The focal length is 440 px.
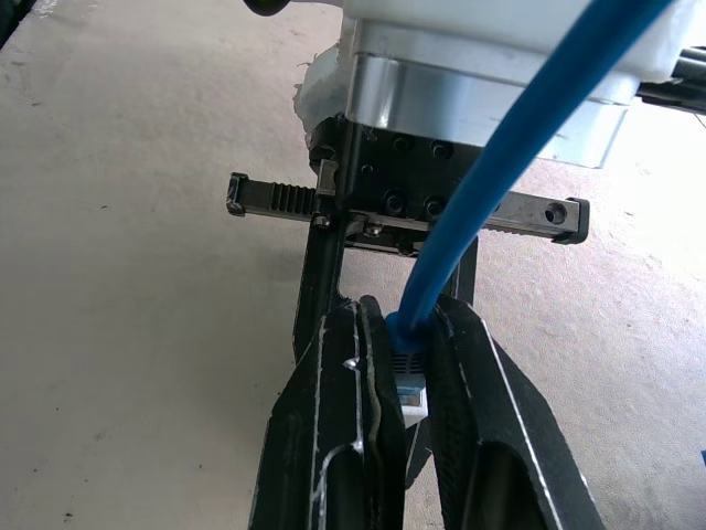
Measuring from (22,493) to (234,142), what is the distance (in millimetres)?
148

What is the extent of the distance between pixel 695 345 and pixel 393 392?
15.4cm

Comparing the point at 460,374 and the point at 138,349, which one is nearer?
the point at 460,374

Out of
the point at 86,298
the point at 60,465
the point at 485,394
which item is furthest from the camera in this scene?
the point at 86,298

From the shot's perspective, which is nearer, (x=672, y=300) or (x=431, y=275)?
(x=431, y=275)

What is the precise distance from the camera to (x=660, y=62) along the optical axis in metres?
0.07

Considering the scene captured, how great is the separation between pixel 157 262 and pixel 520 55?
0.452ft

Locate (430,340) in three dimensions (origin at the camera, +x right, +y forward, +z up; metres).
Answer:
(0.015, 0.079, -0.014)

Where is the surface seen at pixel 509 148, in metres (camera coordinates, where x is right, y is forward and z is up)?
(0.021, 0.056, 0.015)

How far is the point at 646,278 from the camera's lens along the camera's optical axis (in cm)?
17.4

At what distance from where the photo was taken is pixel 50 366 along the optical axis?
137 mm

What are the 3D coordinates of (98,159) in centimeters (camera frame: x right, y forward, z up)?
(-10.8, 18.7, 4.6)

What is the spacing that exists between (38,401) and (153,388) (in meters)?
0.03

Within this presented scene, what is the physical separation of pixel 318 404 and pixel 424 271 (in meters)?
0.03

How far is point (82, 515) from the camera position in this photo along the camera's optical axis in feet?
0.38

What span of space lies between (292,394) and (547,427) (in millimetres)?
37

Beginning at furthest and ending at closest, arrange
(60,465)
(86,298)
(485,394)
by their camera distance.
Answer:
(86,298), (60,465), (485,394)

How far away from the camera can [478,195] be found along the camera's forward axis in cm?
6.0

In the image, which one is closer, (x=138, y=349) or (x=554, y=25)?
(x=554, y=25)

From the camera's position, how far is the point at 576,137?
7.5cm

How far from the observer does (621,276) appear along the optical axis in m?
0.17

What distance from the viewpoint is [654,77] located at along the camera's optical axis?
0.230ft

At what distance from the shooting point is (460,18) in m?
0.07
